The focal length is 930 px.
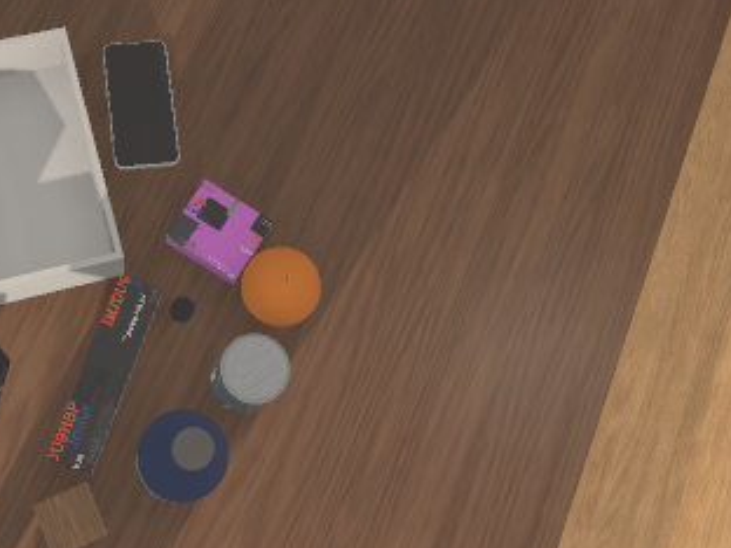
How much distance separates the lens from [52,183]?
3.192 feet

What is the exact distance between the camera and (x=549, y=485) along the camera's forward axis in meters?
1.039

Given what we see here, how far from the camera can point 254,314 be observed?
963 mm

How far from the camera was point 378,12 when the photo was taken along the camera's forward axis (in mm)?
1123

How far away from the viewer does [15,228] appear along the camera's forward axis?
37.48 inches

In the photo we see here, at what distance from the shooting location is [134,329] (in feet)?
3.052

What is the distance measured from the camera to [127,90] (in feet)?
3.324

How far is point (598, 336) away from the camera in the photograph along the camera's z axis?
1.094 meters
